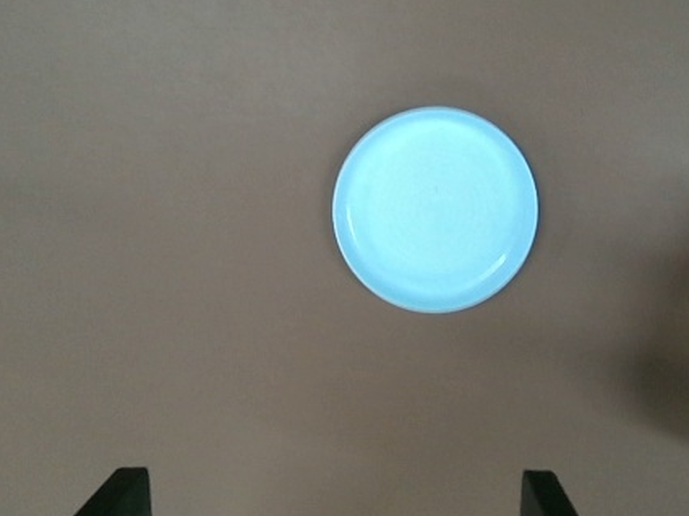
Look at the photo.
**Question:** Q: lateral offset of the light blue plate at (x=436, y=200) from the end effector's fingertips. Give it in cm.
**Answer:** Centering the tool tip on the light blue plate at (x=436, y=200) calls for a sideways translation of 6.7 cm to the right.

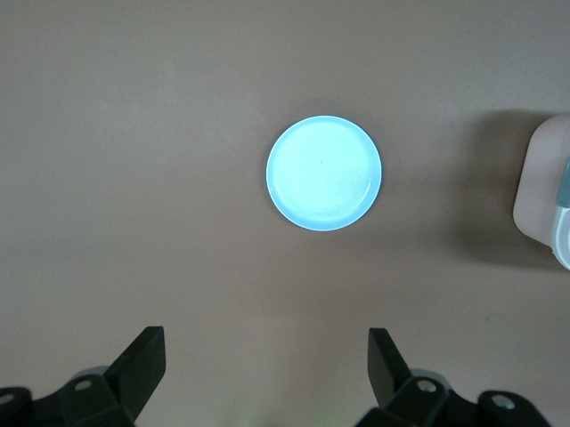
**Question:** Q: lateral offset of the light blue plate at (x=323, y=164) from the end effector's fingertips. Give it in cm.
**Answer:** Centering the tool tip on the light blue plate at (x=323, y=164) calls for a sideways translation of 6.9 cm to the right.

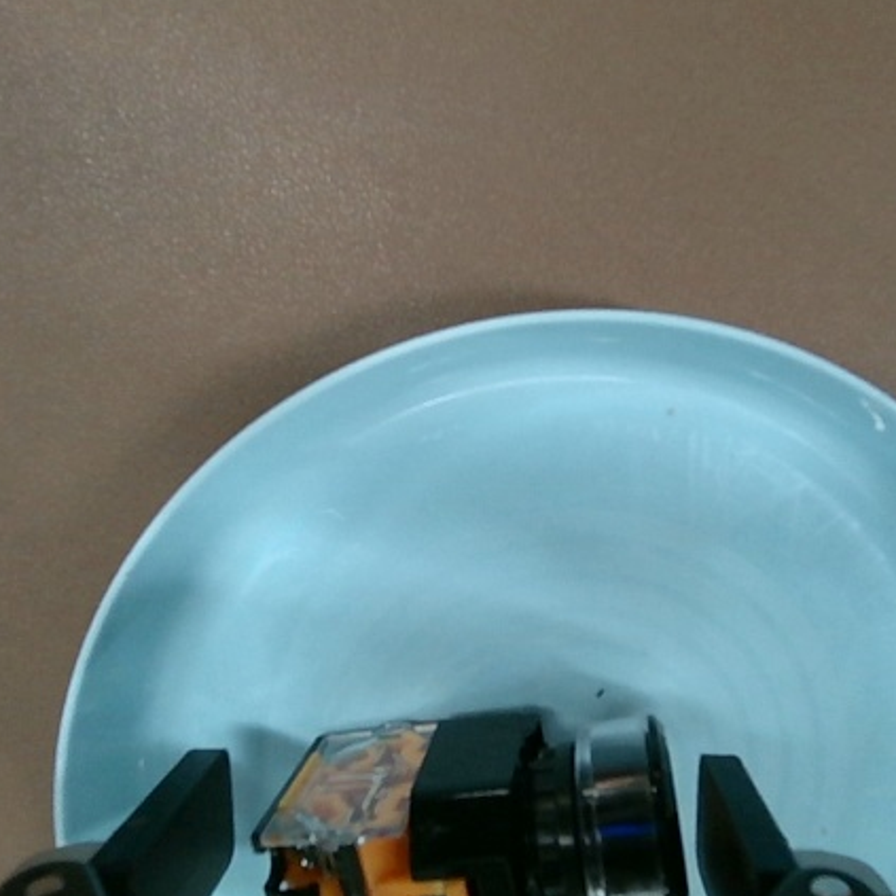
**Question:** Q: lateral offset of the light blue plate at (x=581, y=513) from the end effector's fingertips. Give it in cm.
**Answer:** Centering the tool tip on the light blue plate at (x=581, y=513) calls for a sideways translation of 2.3 cm to the right.

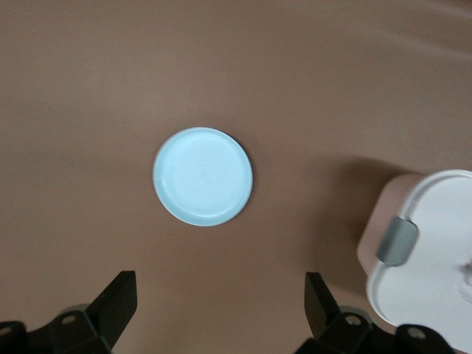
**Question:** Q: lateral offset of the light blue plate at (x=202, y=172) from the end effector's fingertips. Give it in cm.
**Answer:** Centering the tool tip on the light blue plate at (x=202, y=172) calls for a sideways translation of 5.9 cm to the left.

